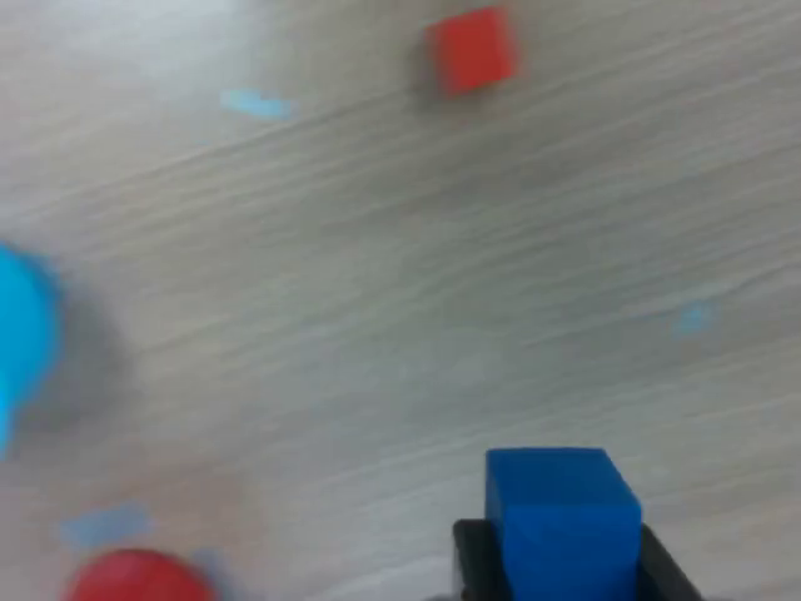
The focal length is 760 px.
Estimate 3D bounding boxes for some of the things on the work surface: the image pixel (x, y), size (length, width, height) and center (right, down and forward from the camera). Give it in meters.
- red cube: [473, 50]; [0.027, 0.027, 0.025]; [0.028, -0.096, 0.295] m

